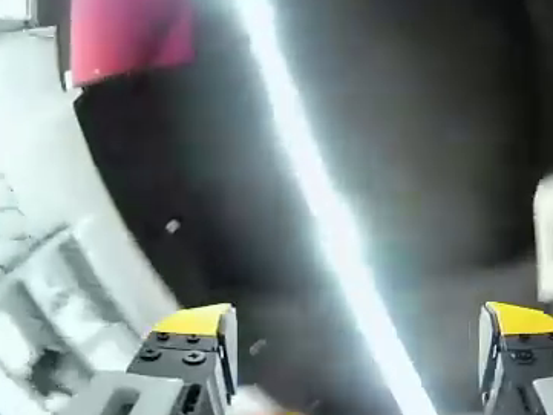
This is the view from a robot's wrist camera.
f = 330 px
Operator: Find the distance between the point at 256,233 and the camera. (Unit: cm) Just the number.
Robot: 263.7
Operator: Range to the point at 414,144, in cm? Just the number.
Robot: 178.8
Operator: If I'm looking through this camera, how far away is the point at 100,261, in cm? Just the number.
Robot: 273.3
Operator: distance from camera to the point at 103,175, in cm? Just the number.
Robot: 287.4
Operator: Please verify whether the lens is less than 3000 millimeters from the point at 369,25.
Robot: Yes
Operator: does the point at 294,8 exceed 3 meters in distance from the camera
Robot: No
